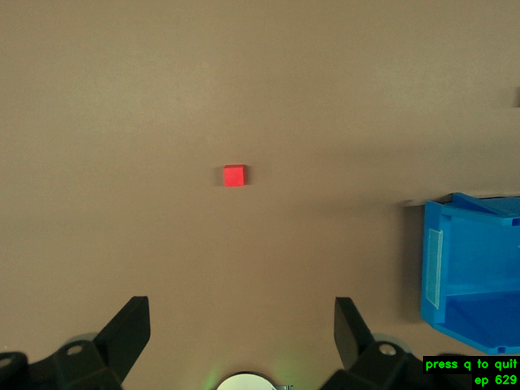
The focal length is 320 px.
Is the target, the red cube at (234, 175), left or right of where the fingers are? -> Left.
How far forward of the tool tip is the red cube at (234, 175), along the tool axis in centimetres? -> 41.0 cm.
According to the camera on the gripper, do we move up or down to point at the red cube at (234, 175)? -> Up.
